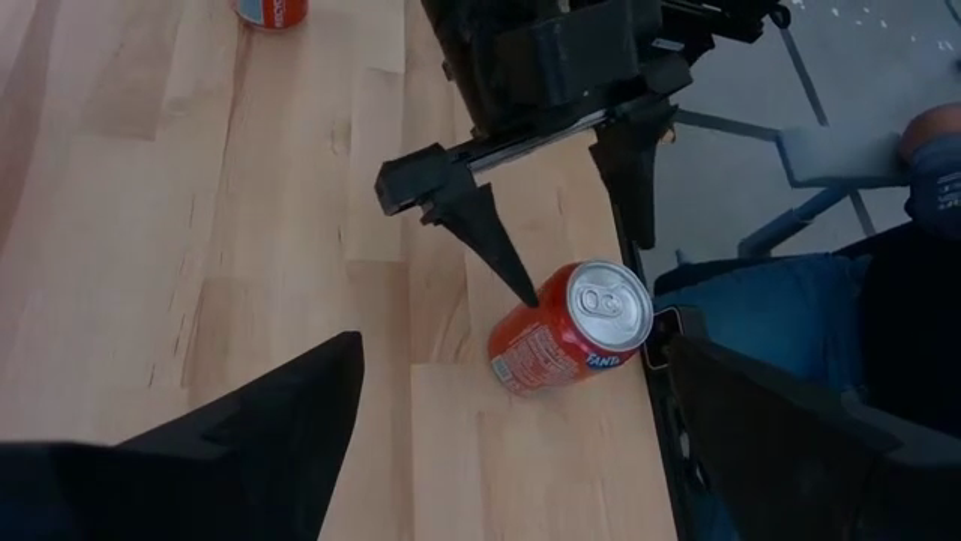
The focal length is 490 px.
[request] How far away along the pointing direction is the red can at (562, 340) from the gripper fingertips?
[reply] around 14.4 cm
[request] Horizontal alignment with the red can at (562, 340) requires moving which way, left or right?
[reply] right
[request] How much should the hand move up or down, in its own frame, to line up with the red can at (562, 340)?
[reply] 7.0 cm down
